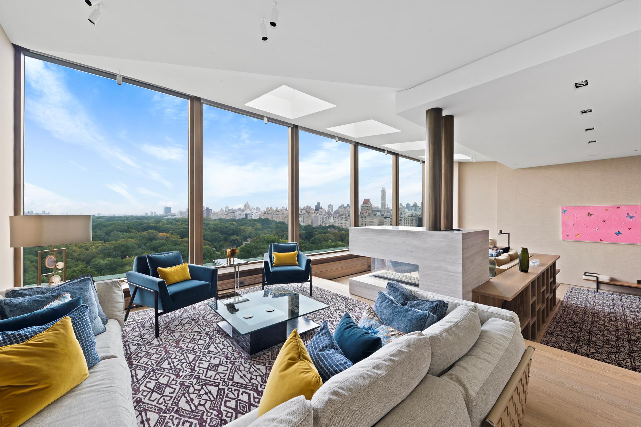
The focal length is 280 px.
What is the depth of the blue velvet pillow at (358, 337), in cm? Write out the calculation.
Edges: (341, 318), (380, 348)
Real span ≈ 23.6 cm
Span in pixels = √((380 − 341)² + (348 − 318)²) = 49 px
Depth = focal length × real span ÷ span in pixels = 280 × 23.6 ÷ 49 = 134.9 cm
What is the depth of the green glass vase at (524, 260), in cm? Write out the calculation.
Edges: (524, 247), (524, 272)
Real span ≈ 31.8 cm
Span in pixels = 272 − 247 = 25 px
Depth = focal length × real span ÷ span in pixels = 280 × 31.8 ÷ 25 = 356.2 cm
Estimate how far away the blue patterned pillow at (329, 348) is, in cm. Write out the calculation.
Edges: (323, 320), (351, 365)
Real span ≈ 23.9 cm
Span in pixels = √((351 − 323)² + (365 − 320)²) = 53 px
Depth = focal length × real span ÷ span in pixels = 280 × 23.9 ÷ 53 = 126.3 cm
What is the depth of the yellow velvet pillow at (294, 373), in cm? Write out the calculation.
Edges: (299, 336), (259, 418)
Real span ≈ 33.1 cm
Span in pixels = √((299 − 259)² + (418 − 336)²) = 91 px
Depth = focal length × real span ÷ span in pixels = 280 × 33.1 ÷ 91 = 101.8 cm
